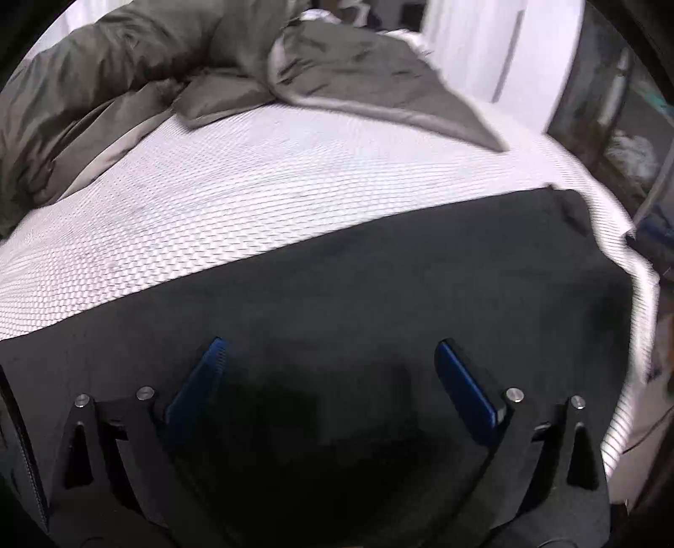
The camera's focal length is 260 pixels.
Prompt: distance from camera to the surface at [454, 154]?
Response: 0.387 m

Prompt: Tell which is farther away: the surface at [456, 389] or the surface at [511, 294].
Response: the surface at [511, 294]

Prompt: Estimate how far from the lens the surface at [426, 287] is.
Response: 0.173 m

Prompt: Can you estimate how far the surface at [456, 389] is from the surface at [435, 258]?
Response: 0.122 m

